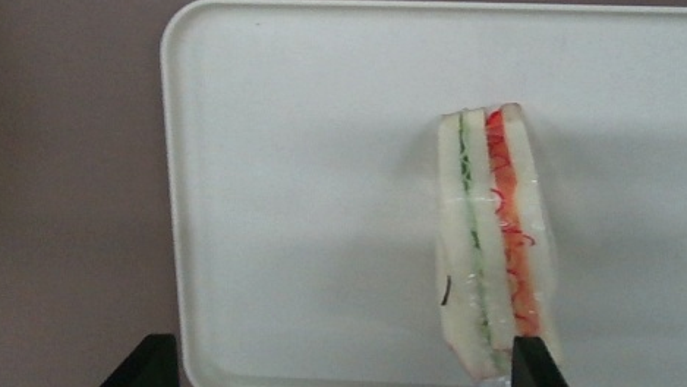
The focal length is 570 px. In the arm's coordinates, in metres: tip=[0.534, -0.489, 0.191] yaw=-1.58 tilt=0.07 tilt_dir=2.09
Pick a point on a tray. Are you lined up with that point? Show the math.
Tray: pixel (676, 119)
Going straight down, the gripper lands at: (389, 182)
Error right in the picture ≈ 0.169 m
Error up in the picture ≈ 0.039 m
Picture right, in the arm's axes = (cos(yaw), sin(yaw)) = (cos(-1.58), sin(-1.58)) = (-0.009, -1.000)
Picture up, in the arm's axes = (-sin(yaw), cos(yaw)) = (1.000, -0.009)
Move = error right × picture right + error up × picture up = 0.169 × (-0.009, -1.000) + 0.039 × (1.000, -0.009) = (0.037, -0.169) m
New position = tip + move = (0.534, -0.489) + (0.037, -0.169) = (0.571, -0.658) m
Distance to move = √(0.037² + (-0.169)²) = 0.173 m
Lined up (within 0.02 m)? 0.173 ≥ 0.02, so no
